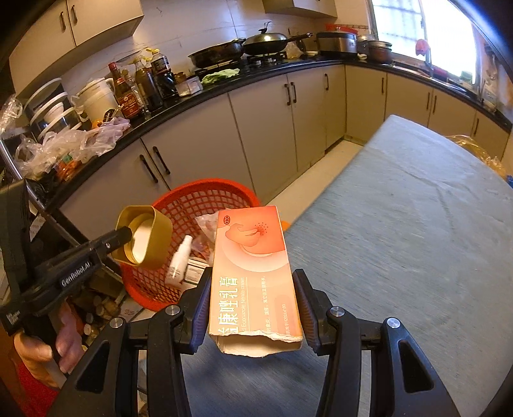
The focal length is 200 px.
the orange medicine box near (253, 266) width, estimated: 45 mm
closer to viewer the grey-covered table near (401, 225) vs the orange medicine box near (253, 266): the orange medicine box
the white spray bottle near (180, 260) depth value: 304 mm
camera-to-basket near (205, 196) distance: 309 mm
